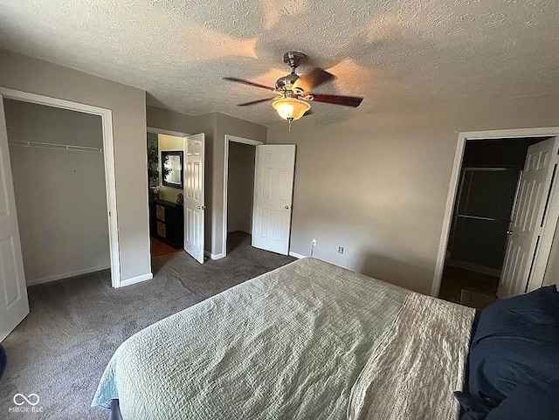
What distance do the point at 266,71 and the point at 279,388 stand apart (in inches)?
86.7

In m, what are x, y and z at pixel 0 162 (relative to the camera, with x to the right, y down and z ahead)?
(-2.20, -0.37, 1.88)

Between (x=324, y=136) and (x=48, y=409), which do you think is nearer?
(x=48, y=409)

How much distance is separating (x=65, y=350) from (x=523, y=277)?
4357 millimetres

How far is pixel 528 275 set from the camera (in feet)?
8.13

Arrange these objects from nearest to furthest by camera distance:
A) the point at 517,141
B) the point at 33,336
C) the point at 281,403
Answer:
the point at 281,403, the point at 33,336, the point at 517,141

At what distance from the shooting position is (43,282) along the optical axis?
2842 mm

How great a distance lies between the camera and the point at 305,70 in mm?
1986

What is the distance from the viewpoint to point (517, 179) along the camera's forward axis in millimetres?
3732

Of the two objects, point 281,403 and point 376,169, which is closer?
point 281,403

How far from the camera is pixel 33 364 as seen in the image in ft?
5.65

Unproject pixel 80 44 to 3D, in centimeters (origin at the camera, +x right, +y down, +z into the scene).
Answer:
(-149, -124, 179)

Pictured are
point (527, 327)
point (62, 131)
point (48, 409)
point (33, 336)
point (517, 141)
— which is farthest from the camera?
point (517, 141)

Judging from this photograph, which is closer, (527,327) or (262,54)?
(527,327)

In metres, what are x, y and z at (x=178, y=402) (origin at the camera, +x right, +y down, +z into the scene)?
(-0.37, 0.71, 0.88)

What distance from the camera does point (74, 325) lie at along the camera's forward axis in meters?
2.15

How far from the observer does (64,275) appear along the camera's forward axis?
3.00m

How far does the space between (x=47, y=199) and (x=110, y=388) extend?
8.69ft

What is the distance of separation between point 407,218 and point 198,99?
309 centimetres

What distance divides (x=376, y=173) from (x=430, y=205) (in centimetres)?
79

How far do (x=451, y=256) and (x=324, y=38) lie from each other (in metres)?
4.40

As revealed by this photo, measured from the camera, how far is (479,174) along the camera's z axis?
13.3 feet

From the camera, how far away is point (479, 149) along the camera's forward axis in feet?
13.3
